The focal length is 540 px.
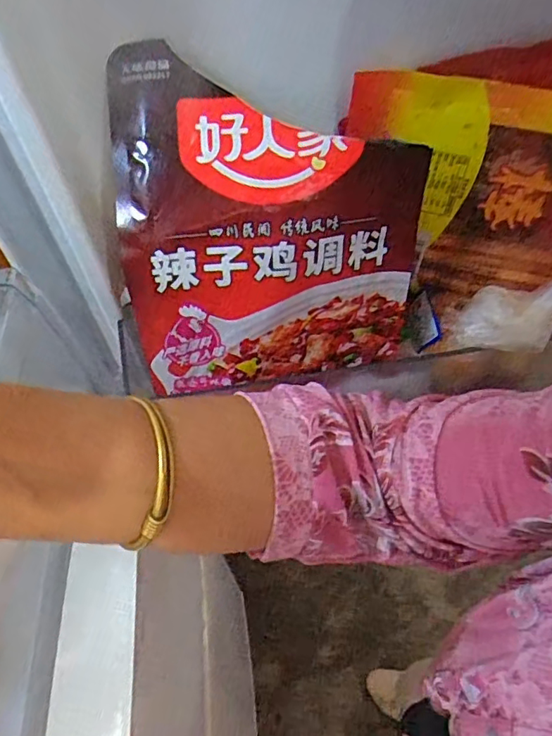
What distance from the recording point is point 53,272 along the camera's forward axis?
1.132 ft

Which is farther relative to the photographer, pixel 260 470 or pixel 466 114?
pixel 466 114

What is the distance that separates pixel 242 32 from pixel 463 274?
203 mm

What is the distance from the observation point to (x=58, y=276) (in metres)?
0.35

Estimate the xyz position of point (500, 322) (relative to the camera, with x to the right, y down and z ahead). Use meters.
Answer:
(0.132, -0.027, 0.317)

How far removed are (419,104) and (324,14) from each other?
0.221 feet

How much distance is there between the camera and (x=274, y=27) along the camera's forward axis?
0.30 m

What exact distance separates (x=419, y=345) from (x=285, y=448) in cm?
16.4

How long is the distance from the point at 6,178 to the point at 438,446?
10.54 inches

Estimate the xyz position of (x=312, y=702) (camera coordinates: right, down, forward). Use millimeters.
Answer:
(81, 729, 1179)

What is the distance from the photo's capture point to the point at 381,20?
26.4cm

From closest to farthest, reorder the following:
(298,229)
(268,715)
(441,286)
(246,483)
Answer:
1. (246,483)
2. (298,229)
3. (441,286)
4. (268,715)

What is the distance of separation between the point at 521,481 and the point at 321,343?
0.14 metres

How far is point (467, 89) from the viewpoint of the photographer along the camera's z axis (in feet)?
0.93

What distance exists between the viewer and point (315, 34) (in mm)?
291

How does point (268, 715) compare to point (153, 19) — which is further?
point (268, 715)

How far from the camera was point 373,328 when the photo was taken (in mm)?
339

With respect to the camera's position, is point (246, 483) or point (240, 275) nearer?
point (246, 483)

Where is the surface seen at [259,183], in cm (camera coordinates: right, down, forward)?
(-0.8, -9.1, 26.5)

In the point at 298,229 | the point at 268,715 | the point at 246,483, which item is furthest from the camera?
the point at 268,715

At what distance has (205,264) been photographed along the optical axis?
0.29 m

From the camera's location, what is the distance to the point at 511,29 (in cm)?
33.9

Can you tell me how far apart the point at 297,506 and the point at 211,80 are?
0.682 feet
